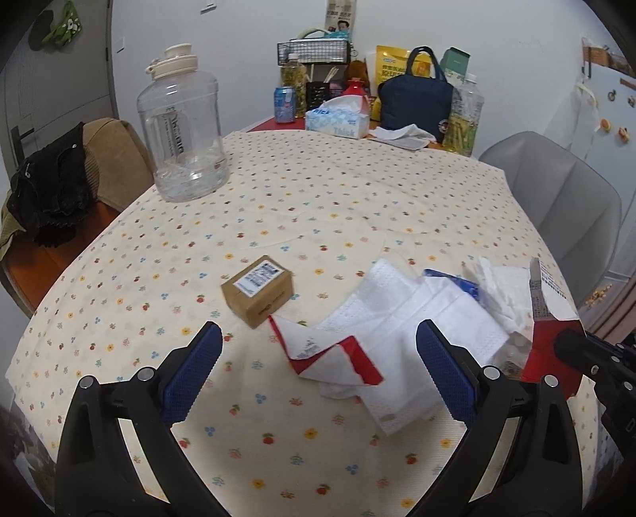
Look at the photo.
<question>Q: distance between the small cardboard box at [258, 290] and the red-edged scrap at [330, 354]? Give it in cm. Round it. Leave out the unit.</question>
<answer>6</answer>
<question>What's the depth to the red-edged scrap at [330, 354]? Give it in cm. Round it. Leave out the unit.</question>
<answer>14</answer>
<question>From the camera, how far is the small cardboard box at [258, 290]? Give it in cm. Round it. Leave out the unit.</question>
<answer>16</answer>
